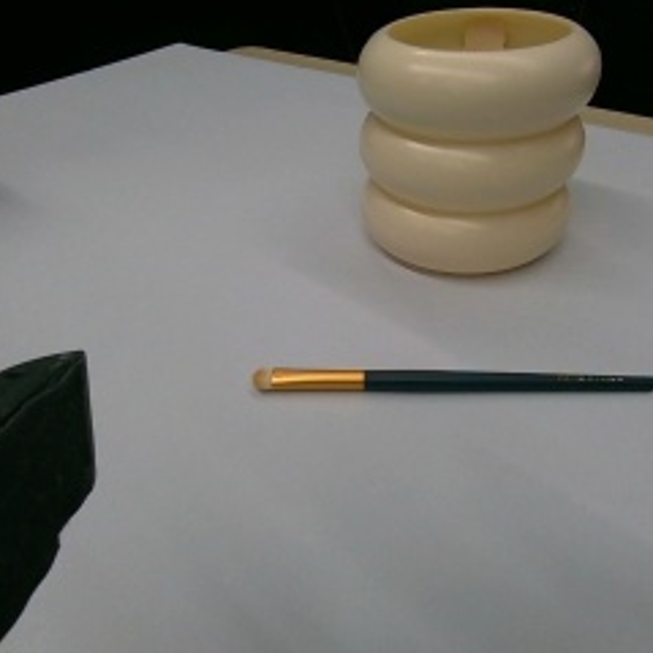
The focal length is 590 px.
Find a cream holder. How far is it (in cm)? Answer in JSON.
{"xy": [477, 74], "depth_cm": 22.7}
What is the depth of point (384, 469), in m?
0.196
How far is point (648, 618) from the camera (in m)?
0.152
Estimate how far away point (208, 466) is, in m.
0.204
